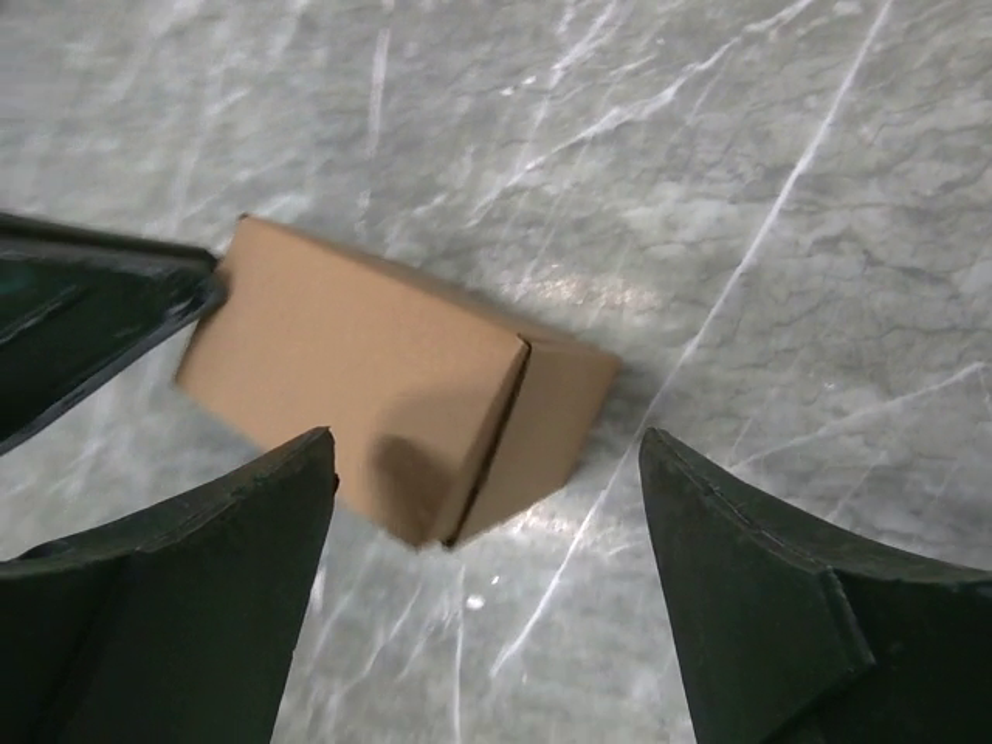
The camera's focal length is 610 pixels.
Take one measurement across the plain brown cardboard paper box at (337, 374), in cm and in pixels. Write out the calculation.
Physical size: about 13.8 cm
Edges: (208, 319), (567, 474)
Size in pixels = sqrt((567 - 208)^2 + (474 - 319)^2) = 391 px
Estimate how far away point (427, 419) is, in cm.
15.6
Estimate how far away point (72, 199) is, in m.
0.38
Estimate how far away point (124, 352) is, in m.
0.18
